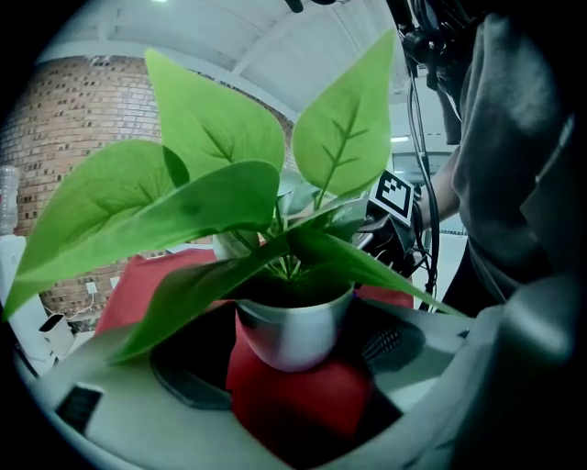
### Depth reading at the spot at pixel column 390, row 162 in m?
The camera is 3.86 meters from the spot at pixel column 390, row 162.

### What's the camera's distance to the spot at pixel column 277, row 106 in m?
That's 2.09 meters.

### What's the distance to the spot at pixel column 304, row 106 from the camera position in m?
Roughly 2.47 meters.

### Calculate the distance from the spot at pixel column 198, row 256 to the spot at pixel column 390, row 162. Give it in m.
roughly 5.55 meters

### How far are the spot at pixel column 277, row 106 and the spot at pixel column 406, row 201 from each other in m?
Straight line: 3.10 meters.

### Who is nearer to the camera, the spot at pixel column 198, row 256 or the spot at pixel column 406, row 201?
The spot at pixel column 406, row 201 is nearer.

